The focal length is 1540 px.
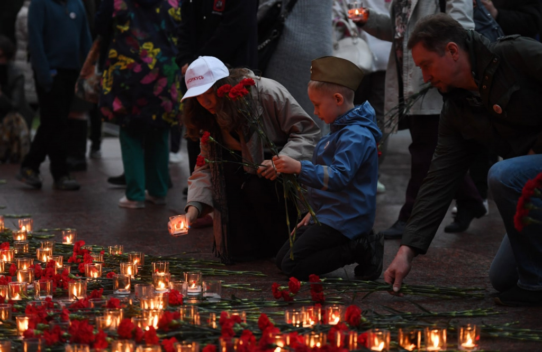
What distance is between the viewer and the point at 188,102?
8.52 metres

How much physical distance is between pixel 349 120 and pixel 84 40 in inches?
323

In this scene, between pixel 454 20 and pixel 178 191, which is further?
pixel 178 191

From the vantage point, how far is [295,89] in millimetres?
10719

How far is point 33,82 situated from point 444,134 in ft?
60.4

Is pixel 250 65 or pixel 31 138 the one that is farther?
pixel 31 138

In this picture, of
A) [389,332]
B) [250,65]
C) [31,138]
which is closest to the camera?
[389,332]

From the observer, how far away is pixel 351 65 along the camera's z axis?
7.73 meters

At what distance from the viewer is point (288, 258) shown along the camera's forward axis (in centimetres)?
786

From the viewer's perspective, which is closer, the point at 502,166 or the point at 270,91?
the point at 502,166

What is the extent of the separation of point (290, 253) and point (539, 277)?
57.1 inches

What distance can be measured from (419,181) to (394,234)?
0.40 meters

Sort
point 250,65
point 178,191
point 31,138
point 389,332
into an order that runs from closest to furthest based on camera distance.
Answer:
point 389,332
point 250,65
point 178,191
point 31,138

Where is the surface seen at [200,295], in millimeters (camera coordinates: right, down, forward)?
(-297, 508, 6516)

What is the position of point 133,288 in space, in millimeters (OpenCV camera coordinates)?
(-645, 531, 7227)

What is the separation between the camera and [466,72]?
664 cm

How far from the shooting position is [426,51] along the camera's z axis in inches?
256

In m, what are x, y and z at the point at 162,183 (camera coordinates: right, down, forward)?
(-0.94, 0.07, 13.37)

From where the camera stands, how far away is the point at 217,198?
8.78m

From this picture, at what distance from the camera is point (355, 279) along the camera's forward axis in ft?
25.5

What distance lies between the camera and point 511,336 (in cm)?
552

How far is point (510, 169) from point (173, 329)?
6.27ft

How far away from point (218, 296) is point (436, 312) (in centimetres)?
92
